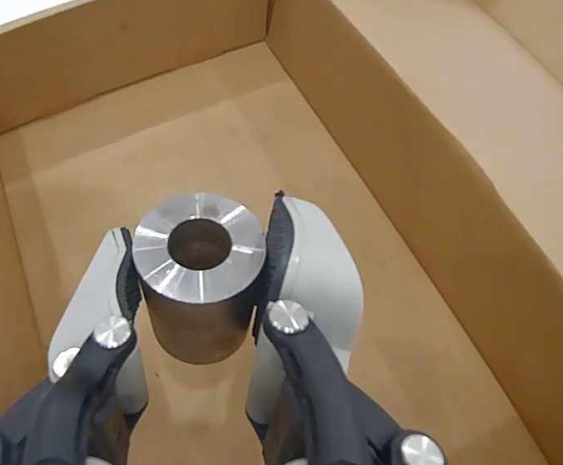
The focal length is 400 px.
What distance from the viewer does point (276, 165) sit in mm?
239

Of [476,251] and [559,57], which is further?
[559,57]

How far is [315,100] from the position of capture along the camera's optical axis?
252 mm

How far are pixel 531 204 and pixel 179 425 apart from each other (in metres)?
0.181

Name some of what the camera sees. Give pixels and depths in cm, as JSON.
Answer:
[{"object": "hollow steel cylinder", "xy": [196, 307], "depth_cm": 10.2}]

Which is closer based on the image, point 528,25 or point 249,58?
point 249,58

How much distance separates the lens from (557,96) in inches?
11.67

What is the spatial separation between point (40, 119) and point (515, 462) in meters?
0.322

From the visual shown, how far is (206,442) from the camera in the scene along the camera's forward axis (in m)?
0.176

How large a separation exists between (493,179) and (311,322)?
0.121 metres

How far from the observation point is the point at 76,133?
0.234 meters

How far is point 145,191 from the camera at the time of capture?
0.732ft

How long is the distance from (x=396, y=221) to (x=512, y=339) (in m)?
0.078

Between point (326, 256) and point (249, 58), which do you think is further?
point (249, 58)

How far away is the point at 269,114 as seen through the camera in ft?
0.832

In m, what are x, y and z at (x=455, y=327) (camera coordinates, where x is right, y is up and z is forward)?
(0.086, -0.048, 0.212)

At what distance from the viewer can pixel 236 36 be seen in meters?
0.263

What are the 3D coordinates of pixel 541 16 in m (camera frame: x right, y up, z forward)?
(0.201, 0.167, 0.323)
